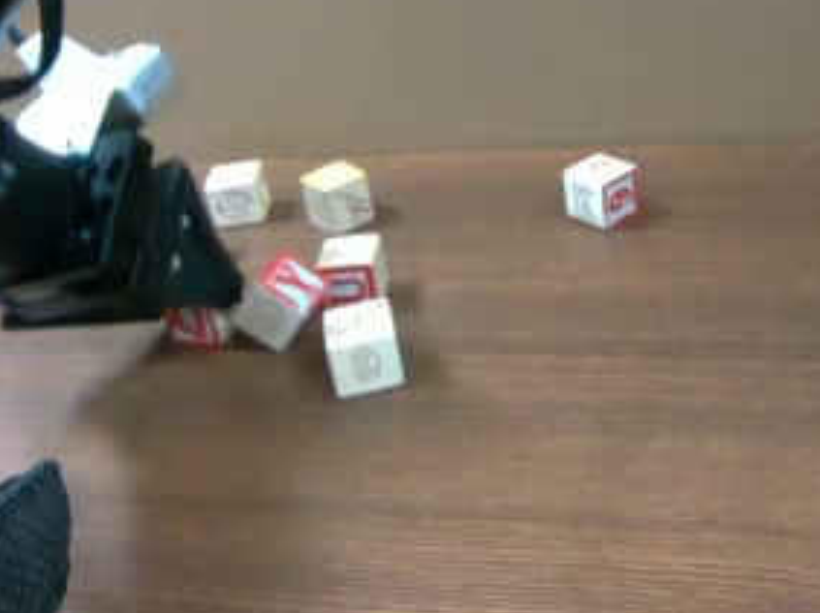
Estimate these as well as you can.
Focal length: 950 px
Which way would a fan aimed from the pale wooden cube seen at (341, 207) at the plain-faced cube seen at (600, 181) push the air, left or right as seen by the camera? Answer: Right.
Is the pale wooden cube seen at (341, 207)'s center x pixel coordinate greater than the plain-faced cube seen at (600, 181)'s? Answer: No.
